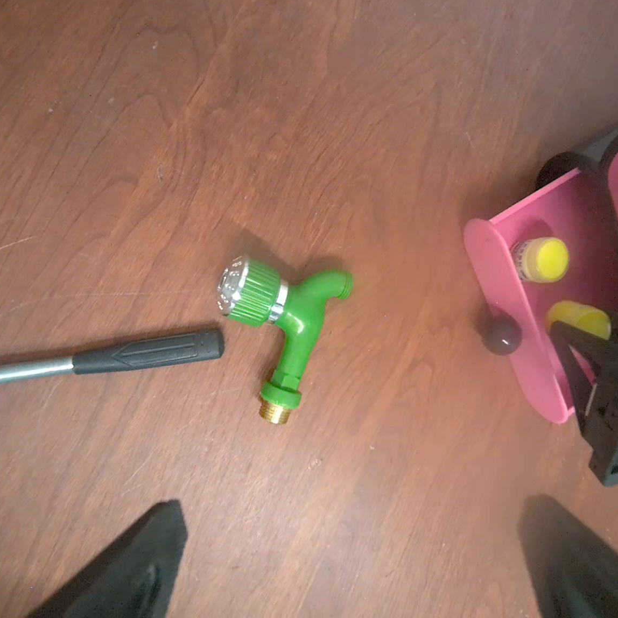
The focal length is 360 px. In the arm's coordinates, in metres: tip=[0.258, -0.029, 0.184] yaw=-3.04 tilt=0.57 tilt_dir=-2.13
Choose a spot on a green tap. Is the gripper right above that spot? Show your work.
Green tap: at (258, 298)
Going straight down, the gripper lands at: (272, 376)
Offset right in the picture ≈ -0.011 m
Offset up in the picture ≈ 0.048 m
Picture right, in the arm's axes = (cos(yaw), sin(yaw)) = (cos(-3.04), sin(-3.04)) = (-0.995, -0.101)
Picture up, in the arm's axes = (-sin(yaw), cos(yaw)) = (0.101, -0.995)
Move = offset right · picture right + offset up · picture up = -0.011 · (-0.995, -0.101) + 0.048 · (0.101, -0.995) = (0.016, -0.047) m
New position = tip + move = (0.258, -0.029) + (0.016, -0.047) = (0.274, -0.076) m
Distance to move = √(0.016² + (-0.047)²) = 0.050 m
Lined up (within 0.02 m)? 0.050 ≥ 0.02, so no
